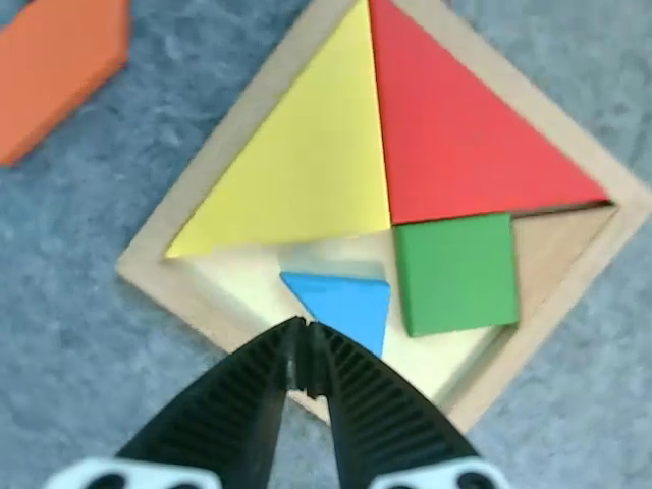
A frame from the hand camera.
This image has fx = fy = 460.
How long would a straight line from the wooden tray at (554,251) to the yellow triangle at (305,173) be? 81 millimetres
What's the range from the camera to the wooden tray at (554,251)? 143 millimetres
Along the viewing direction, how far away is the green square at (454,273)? 140 millimetres
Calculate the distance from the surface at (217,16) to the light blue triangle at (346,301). 94 millimetres
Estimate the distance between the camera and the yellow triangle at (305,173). 135 millimetres
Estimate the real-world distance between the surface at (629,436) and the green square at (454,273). 92 millimetres
